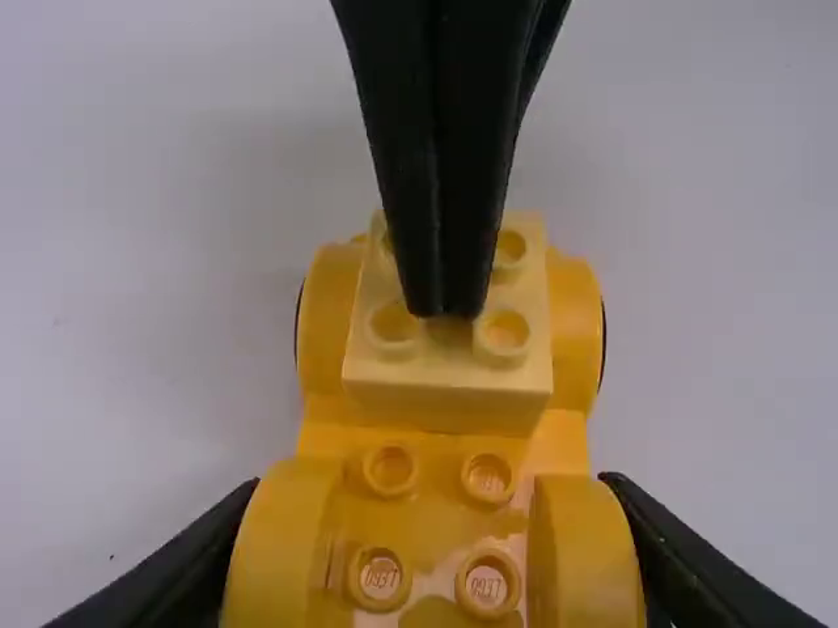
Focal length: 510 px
Prompt: How close are the fingertips to the pale yellow studded block at pixel (448,395), distance-wise in m?
Response: About 0.028 m straight-line.

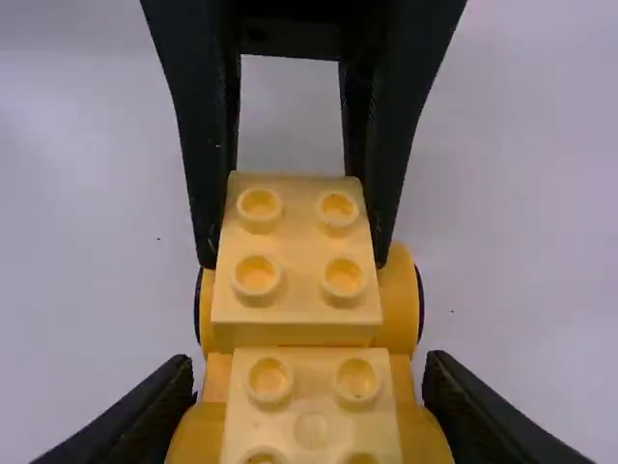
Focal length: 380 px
Prompt: How close are the fingertips to the dark wheel at pixel (421,304), distance-wise in m?
Response: About 0.035 m straight-line.

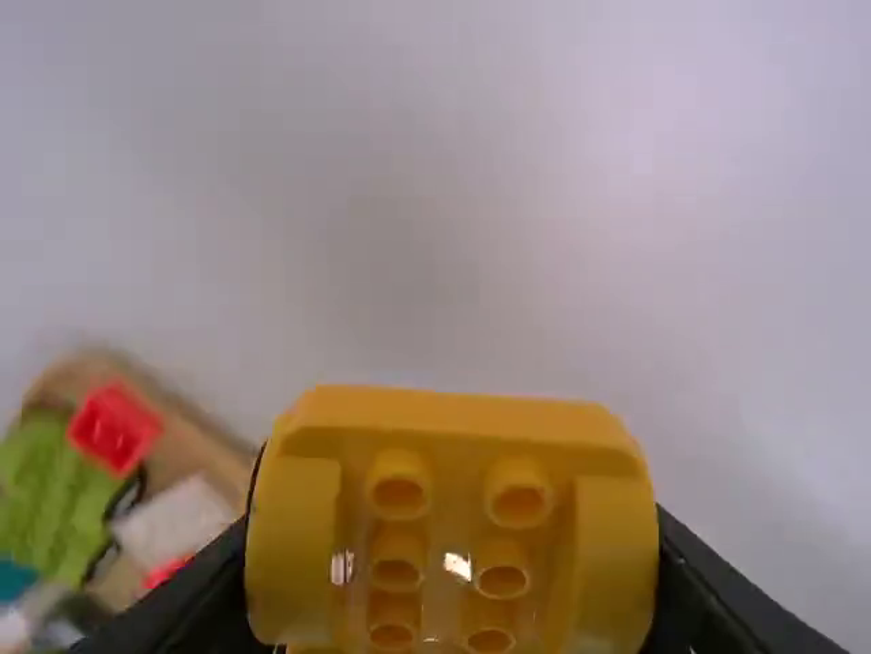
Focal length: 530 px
Prompt: How close are the fingertips to the white block at pixel (178,523), distance-wise in m?
Response: About 0.230 m straight-line.

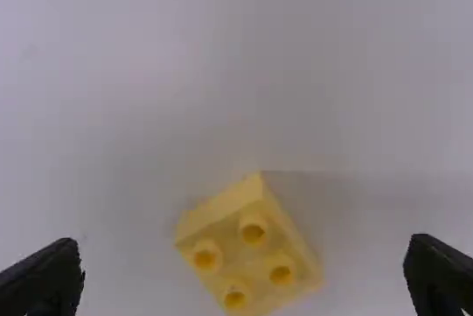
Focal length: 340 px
Prompt: How close are the fingertips to the yellow block at pixel (254,255), distance-wise in m?
Response: About 0.006 m straight-line.

